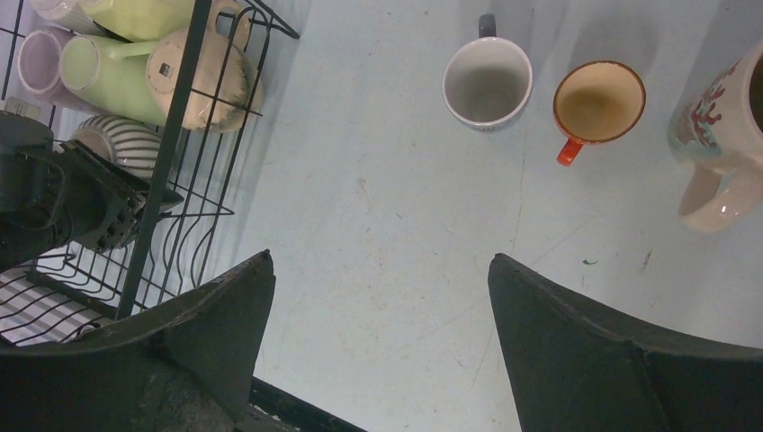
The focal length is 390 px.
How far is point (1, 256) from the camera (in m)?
0.276
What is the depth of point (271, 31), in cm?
45.8
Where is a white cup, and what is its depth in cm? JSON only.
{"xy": [489, 69], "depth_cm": 33.2}
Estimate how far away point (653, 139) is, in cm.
33.8
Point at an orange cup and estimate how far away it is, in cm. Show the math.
Location: (599, 98)
Edge pixels: (572, 71), (610, 141)
Apparent span = sqrt((610 - 572)^2 + (141 - 71)^2) = 80 px
Physical span ≈ 6.4 cm
Distance from the camera = focal length * physical span / apparent span = 390 * 6.4 / 80 = 31.2 cm
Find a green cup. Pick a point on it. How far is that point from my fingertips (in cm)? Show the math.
Where the fingertips would meet: pixel (380, 260), depth ≈ 14.9 cm
Green cup: pixel (102, 65), depth ≈ 37.6 cm
Ahead = object depth - fingertip depth = 37.6 - 14.9 = 22.7 cm
Right of the fingertips ≈ -27.6 cm
Down from the fingertips ≈ -16.5 cm
Total distance = sqrt(ahead^2 + right^2 + down^2) = sqrt(22.7^2 + (-27.6)^2 + (-16.5)^2) = 39.4 cm
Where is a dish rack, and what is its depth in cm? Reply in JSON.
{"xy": [80, 288], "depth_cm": 57.6}
